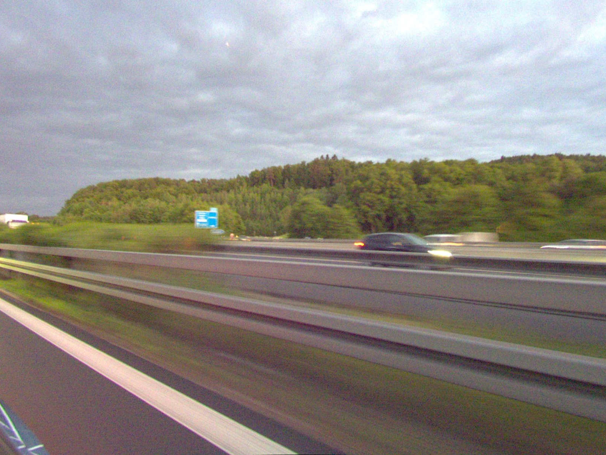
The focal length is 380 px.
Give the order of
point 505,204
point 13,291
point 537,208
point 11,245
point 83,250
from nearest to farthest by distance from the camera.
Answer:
point 83,250 → point 13,291 → point 11,245 → point 537,208 → point 505,204

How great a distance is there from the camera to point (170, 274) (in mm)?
8727

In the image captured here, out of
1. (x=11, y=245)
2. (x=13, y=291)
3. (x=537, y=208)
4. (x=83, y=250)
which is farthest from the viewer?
(x=537, y=208)

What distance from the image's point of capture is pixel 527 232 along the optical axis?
47.0 metres

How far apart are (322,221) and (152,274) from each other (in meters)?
64.7

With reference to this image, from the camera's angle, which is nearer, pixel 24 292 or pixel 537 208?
pixel 24 292

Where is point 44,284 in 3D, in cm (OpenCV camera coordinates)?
(-723, 155, 1059)

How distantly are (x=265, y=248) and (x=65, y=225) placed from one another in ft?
23.1

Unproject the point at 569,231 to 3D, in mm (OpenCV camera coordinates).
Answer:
(31295, 498, 44143)

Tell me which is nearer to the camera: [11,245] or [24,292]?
[24,292]

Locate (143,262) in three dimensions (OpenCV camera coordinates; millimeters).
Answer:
(-2544, 549, 6035)

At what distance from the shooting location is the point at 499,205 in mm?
53475

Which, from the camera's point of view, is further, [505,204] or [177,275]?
[505,204]

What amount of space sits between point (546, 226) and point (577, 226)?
10.1ft

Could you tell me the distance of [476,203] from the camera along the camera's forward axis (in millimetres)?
53230

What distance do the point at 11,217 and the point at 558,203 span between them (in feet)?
254

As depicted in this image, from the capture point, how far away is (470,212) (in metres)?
53.0

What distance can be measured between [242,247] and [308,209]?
67471 millimetres

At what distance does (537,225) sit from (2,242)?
51.6 m

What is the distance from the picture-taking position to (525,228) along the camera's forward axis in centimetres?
4798

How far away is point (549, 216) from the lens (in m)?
50.0

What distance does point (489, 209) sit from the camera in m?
51.4

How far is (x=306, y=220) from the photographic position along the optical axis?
249 feet
